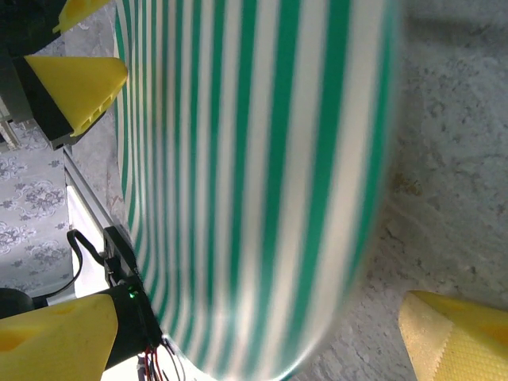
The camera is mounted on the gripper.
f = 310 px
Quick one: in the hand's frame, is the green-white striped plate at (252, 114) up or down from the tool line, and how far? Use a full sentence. The gripper's vertical error to the green-white striped plate at (252, 114), expressed in its own frame, is 2 inches up.
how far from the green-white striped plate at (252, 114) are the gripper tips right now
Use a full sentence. From the end effector fingertips to the green-white striped plate at (252, 114) it is 3 inches.
